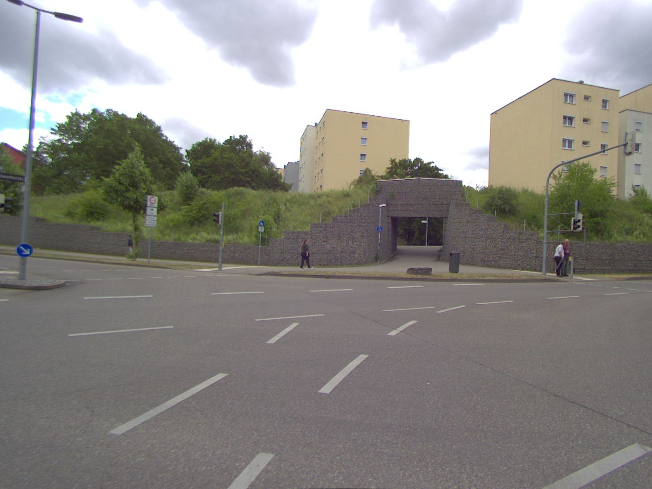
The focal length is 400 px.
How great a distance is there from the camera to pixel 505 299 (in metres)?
10.7

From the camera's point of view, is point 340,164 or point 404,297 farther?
point 340,164

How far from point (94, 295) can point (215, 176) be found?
42032mm

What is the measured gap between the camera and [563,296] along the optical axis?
11229mm

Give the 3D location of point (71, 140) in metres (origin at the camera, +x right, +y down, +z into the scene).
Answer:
(-34.62, -13.59, 56.57)

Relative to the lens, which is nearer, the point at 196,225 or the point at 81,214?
the point at 196,225

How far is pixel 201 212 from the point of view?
35790mm

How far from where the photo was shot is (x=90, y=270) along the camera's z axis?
17.0 metres

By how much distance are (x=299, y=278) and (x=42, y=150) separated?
218ft

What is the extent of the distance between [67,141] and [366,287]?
59.2m

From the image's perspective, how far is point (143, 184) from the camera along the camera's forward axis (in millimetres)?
24732

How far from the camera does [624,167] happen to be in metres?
49.8

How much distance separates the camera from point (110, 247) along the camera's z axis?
3398 cm

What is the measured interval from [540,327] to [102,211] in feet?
139

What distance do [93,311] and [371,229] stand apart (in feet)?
73.9

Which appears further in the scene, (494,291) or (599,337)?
(494,291)

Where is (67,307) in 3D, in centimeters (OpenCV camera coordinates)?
(-526, 124, 844)

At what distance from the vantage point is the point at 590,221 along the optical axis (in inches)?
1040

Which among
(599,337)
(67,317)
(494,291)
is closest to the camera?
(599,337)

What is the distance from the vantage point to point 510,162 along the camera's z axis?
5209 cm

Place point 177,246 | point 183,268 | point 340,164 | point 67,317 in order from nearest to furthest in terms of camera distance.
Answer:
point 67,317, point 183,268, point 177,246, point 340,164

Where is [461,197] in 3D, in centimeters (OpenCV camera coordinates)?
(1033, -340, 3002)

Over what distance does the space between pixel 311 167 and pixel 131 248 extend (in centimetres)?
5211
